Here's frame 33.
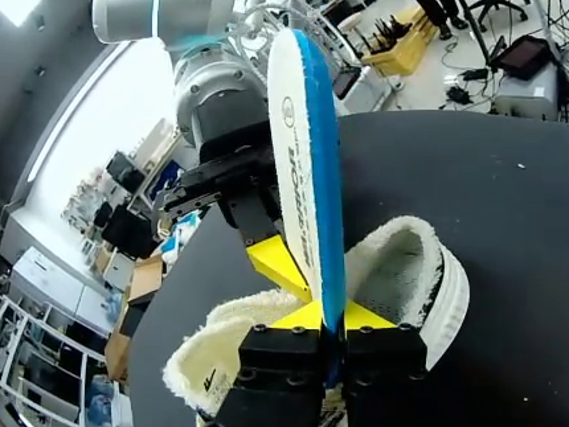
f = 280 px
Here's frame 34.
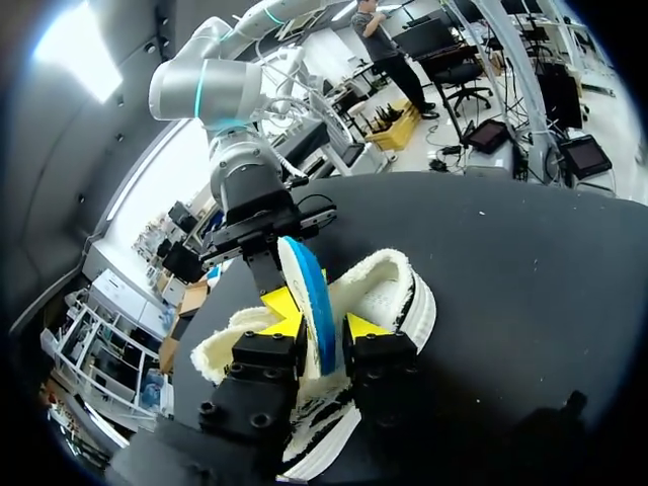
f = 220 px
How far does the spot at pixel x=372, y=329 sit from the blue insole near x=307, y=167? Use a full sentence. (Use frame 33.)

A straight line from the blue insole near x=307, y=167 to the spot at pixel x=372, y=329 would be 5.7cm long.

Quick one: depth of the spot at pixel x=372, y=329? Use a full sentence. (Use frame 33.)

The camera sees the spot at pixel x=372, y=329 at a depth of 8.4cm.

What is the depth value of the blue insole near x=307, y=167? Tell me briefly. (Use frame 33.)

The depth at the blue insole near x=307, y=167 is 8.2cm.

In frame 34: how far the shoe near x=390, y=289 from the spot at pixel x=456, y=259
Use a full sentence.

The Euclidean distance from the shoe near x=390, y=289 to the spot at pixel x=456, y=259 measures 6.4cm.

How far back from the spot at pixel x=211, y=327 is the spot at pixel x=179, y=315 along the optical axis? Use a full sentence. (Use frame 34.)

The spot at pixel x=179, y=315 sits deeper in the scene than the spot at pixel x=211, y=327, by 63.3cm.

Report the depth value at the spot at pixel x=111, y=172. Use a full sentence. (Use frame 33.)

Relative to the camera, the spot at pixel x=111, y=172 sits at a depth of 371.2cm.

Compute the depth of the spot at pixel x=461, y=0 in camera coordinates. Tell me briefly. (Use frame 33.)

The depth at the spot at pixel x=461, y=0 is 93.1cm.

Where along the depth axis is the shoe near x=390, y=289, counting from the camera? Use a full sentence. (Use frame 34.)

Looking through the camera, the shoe near x=390, y=289 is about 17.6cm away.

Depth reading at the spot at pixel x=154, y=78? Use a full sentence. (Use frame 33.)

The distance between the lens and the spot at pixel x=154, y=78 is 383.5cm.

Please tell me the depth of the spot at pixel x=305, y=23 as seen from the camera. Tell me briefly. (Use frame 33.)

The depth of the spot at pixel x=305, y=23 is 150.7cm.

